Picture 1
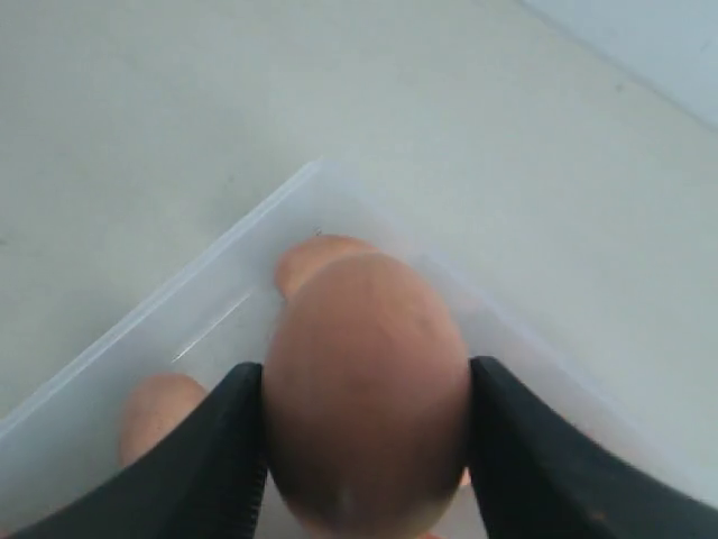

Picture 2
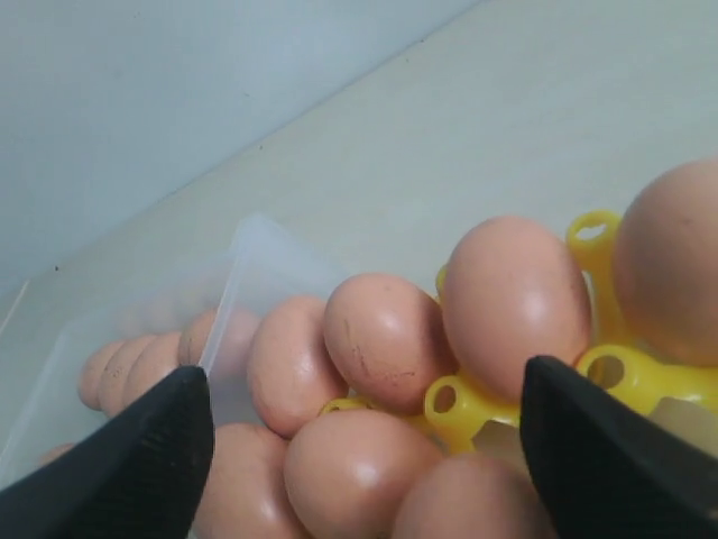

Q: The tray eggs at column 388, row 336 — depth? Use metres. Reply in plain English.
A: Looks like 0.178 m.
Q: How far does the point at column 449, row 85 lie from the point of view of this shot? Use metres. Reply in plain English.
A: Estimated at 0.345 m.
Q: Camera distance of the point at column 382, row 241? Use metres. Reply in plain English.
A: 0.309 m, roughly.
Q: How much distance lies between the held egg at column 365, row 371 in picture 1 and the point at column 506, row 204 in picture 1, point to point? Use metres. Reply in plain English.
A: 0.242 m
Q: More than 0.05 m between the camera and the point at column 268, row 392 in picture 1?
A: Yes
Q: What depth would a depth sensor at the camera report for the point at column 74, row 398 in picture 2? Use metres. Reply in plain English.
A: Looks like 0.404 m.
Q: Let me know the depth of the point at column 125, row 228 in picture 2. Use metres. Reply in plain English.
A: I'd say 0.654 m.
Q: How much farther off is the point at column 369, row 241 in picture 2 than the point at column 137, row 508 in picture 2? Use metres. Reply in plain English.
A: Approximately 0.233 m.
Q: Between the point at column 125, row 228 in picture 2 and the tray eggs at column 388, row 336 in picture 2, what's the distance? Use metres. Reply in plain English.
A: Around 0.555 m, point to point.
